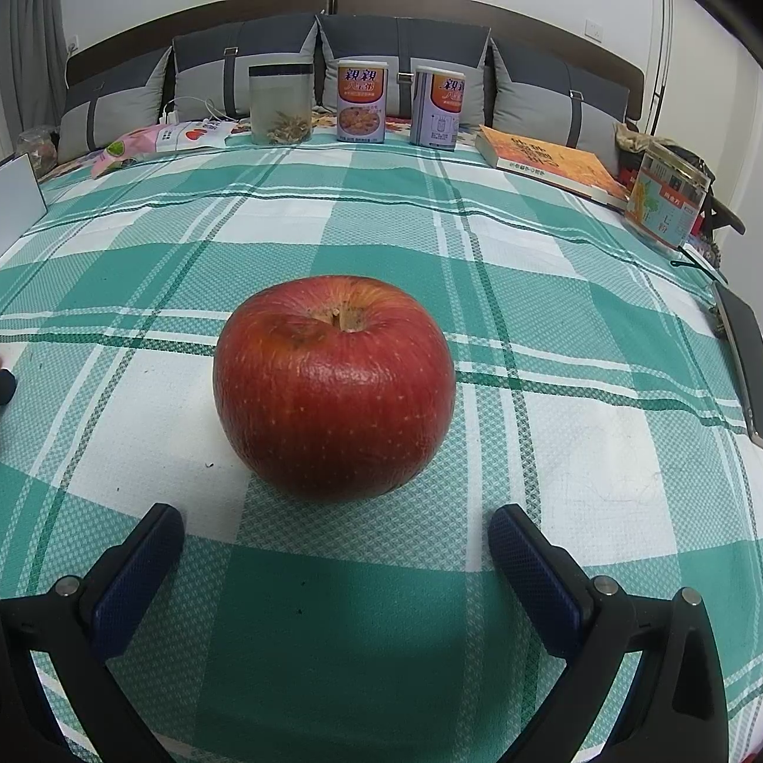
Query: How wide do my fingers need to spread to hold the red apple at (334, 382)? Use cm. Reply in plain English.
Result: About 6.0 cm across.
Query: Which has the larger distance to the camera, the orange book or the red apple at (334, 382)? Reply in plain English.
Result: The orange book is deeper.
